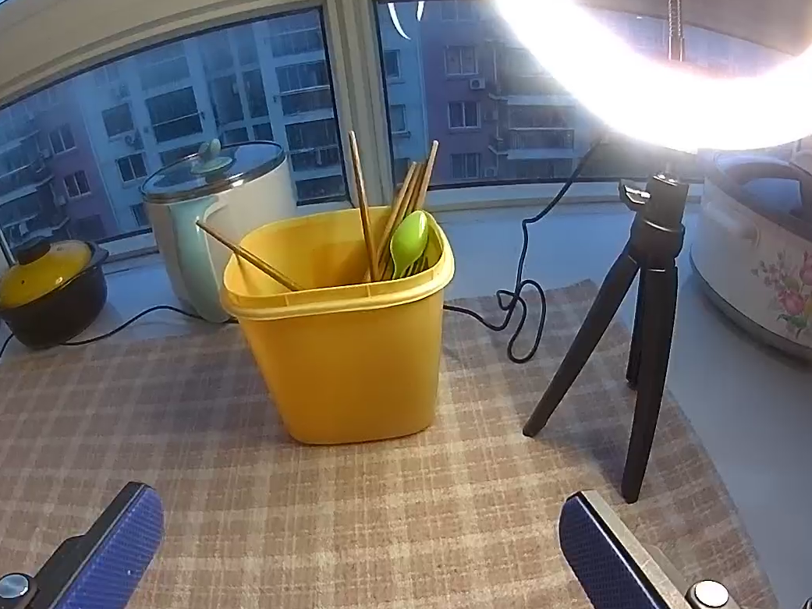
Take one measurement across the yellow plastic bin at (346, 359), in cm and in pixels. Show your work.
Physical span ≈ 17.6 cm
Edges: (315, 444), (347, 210)
Span in the image = √((347 - 315)² + (444 - 210)²) = 236 px
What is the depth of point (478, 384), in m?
0.391
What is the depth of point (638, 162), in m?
0.645
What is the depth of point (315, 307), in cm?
26.3
